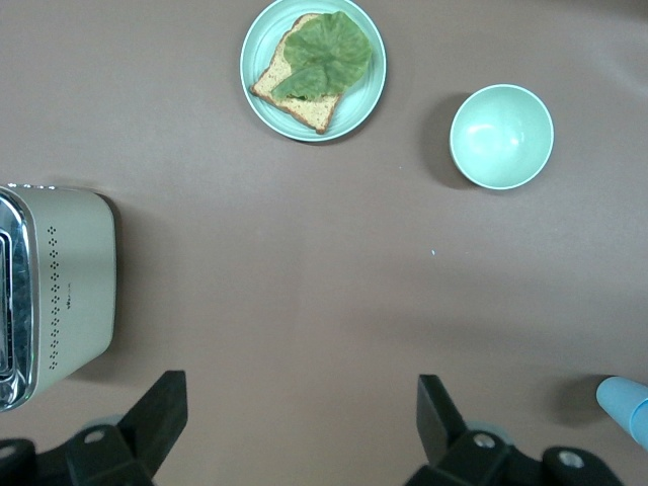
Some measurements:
From the spot at <161, 60>, how far is the spot at <214, 194>? Give it in meters. Number only. -> 0.204
Work out how far the spot at <127, 343> is from the camera's viewpoint. Give it in meters. Number only. -> 0.602
How far away does the spot at <375, 245> sit from the point where this was shot? Give it in meters. Number only. -> 0.580
